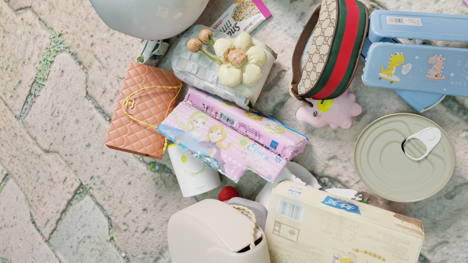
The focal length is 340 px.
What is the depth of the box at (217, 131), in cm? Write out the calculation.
Endpoints: (176, 106), (284, 167)
Physical span: about 21.3 cm
Span in pixels = sqrt((284 - 176)^2 + (167 - 106)^2) = 124 px
Distance from the camera = focal length * physical span / span in pixels = 340 * 21.3 / 124 = 58.4 cm
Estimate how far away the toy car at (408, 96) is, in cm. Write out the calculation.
Endpoints: (366, 37), (437, 104)
Physical span: about 14.4 cm
Span in pixels = sqrt((437 - 366)^2 + (104 - 37)^2) = 98 px
Distance from the camera = focal length * physical span / span in pixels = 340 * 14.4 / 98 = 50.0 cm
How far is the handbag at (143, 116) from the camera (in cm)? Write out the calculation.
Endpoints: (156, 67), (133, 153)
Physical span: about 17.4 cm
Span in pixels = sqrt((156 - 133)^2 + (153 - 67)^2) = 89 px
Distance from the camera = focal length * physical span / span in pixels = 340 * 17.4 / 89 = 66.5 cm
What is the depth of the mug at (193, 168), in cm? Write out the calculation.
Endpoints: (174, 143), (193, 196)
Physical span: about 11.1 cm
Span in pixels = sqrt((193 - 174)^2 + (196 - 143)^2) = 56 px
Distance from the camera = focal length * physical span / span in pixels = 340 * 11.1 / 56 = 67.4 cm
